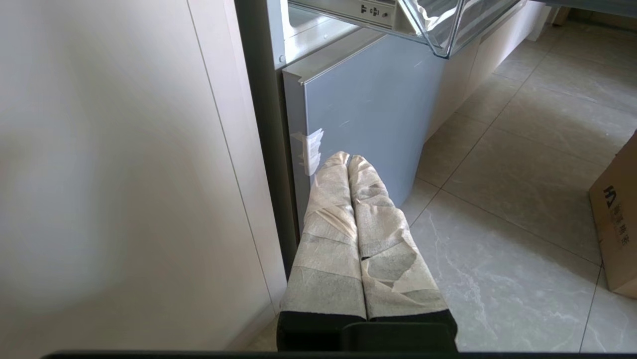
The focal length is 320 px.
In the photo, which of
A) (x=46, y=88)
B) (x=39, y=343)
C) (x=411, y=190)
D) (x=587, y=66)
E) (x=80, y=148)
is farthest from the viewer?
(x=587, y=66)

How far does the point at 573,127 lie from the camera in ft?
5.431

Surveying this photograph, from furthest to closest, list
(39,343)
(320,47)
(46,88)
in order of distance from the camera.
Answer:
1. (320,47)
2. (39,343)
3. (46,88)

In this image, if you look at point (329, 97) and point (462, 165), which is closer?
point (329, 97)

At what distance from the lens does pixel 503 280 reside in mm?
1099

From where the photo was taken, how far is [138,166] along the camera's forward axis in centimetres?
42.6

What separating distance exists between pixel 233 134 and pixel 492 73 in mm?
2070

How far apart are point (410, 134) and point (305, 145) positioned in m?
0.516

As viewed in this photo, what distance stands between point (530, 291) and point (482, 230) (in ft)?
0.845

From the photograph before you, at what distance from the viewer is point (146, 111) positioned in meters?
0.401

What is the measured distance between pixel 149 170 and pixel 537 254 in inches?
50.57

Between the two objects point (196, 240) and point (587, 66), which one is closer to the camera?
point (196, 240)

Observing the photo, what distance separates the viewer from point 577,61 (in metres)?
2.114

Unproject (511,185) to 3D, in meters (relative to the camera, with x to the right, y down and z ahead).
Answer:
(0.850, 0.013, 1.397)

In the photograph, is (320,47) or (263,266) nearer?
(320,47)

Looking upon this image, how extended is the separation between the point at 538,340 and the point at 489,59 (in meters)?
1.369

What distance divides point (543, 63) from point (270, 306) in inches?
90.80

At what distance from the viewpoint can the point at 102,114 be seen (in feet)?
1.189

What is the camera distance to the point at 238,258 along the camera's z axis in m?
0.709

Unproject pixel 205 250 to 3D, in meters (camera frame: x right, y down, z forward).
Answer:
(-0.204, 0.126, 0.610)

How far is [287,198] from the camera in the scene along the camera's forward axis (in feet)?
2.393

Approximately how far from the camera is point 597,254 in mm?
1153

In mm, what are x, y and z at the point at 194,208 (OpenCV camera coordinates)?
(-199, 43, 540)
